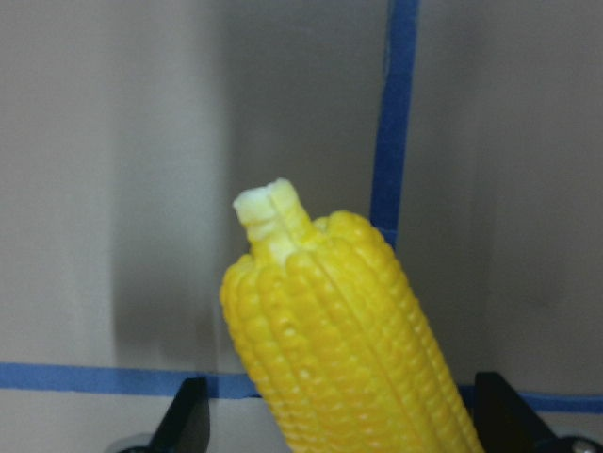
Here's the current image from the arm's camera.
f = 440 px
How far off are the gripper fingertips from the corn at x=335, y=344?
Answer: approximately 58 mm
